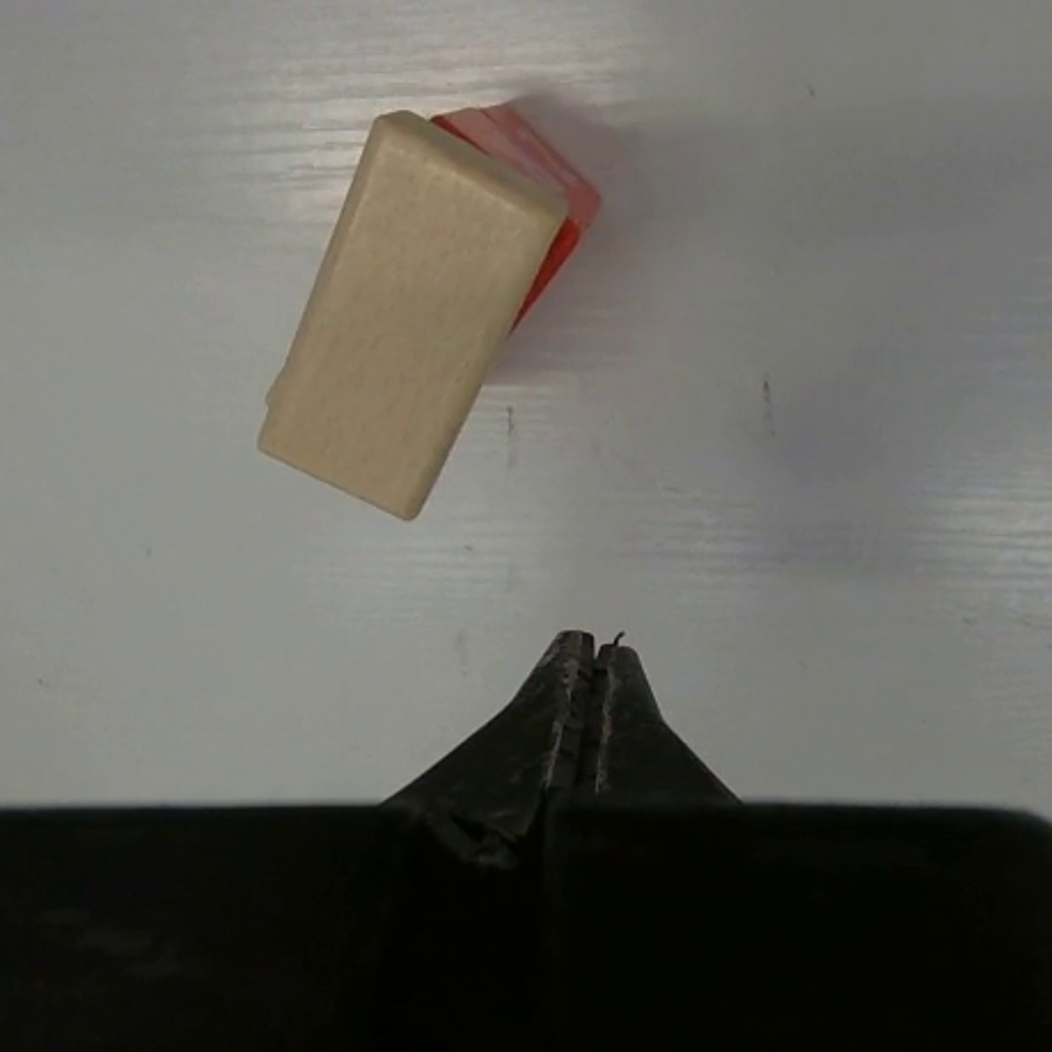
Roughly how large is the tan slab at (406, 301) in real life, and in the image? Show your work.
True size ≈ 5.8 cm
Edges: (321, 479), (477, 153)
Size in pixels = sqrt((477 - 321)^2 + (479 - 153)^2) = 361 px
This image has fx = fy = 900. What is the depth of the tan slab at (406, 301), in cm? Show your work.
Depth = focal length * true size / size in pixels = 900 * 5.8 / 361 = 14.5 cm
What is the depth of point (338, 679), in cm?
26.9
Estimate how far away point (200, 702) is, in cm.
27.6
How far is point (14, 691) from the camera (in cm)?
27.7
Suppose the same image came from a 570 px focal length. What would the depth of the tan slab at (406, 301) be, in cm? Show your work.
Depth = focal length * true size / size in pixels = 570 * 5.8 / 361 = 9.2 cm
